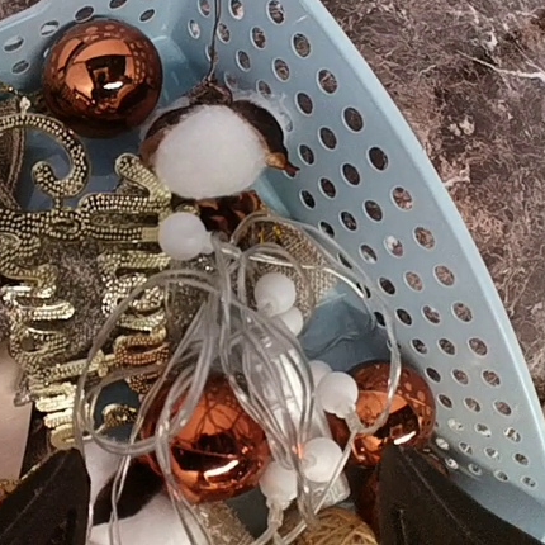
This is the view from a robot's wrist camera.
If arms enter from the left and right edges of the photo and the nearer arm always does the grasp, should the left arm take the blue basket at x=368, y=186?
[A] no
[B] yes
[A]
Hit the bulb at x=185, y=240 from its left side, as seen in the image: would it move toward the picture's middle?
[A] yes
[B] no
[A]
